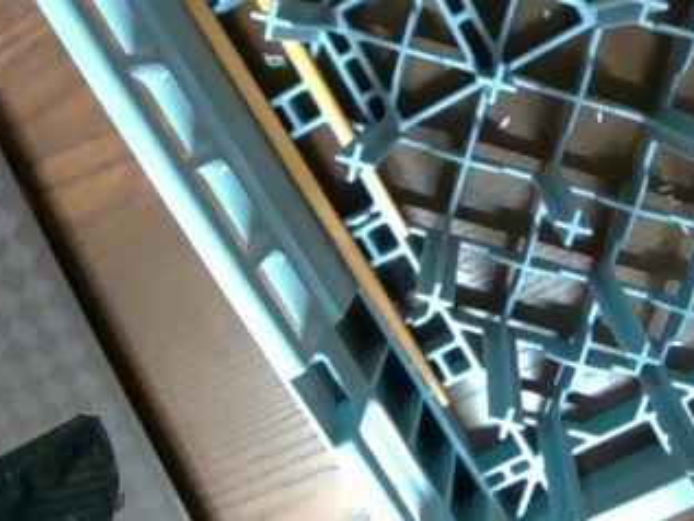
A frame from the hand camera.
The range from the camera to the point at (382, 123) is 29.7 centimetres.
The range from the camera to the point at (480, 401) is 35.0 centimetres.
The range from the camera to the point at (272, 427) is 37.9 centimetres.
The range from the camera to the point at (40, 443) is 9.2 centimetres.
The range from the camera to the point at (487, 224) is 32.2 centimetres.
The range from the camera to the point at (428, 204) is 32.3 centimetres.
